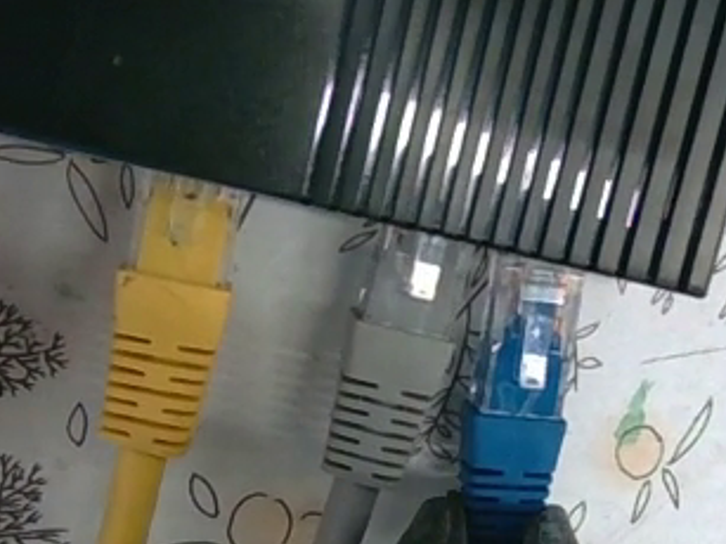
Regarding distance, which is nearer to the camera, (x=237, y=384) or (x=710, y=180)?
(x=710, y=180)

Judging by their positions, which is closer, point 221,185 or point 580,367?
point 221,185

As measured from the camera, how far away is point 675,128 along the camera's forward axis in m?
0.119

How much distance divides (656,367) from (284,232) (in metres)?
0.059

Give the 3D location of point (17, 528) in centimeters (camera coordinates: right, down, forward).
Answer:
(-4.7, 3.5, 14.3)

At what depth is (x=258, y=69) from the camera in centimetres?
11.4

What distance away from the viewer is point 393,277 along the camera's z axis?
5.00 inches

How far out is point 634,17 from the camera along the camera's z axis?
117mm

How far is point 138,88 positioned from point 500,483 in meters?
0.067

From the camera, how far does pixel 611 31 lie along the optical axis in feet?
0.384

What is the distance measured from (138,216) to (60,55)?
3.2 cm

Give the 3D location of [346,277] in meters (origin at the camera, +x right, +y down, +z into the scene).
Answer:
(-0.002, 0.001, 0.145)

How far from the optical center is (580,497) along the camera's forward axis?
153 millimetres

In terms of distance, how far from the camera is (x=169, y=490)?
0.476 feet

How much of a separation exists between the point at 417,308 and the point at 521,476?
0.028 meters

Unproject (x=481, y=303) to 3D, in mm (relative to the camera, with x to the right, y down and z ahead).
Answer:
(16, 4, 135)

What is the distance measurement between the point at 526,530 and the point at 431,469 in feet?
0.078

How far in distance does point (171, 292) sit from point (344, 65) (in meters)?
0.033

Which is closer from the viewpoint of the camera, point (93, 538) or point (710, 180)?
point (710, 180)

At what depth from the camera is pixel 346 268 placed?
0.145 meters

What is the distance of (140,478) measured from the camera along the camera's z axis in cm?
12.8
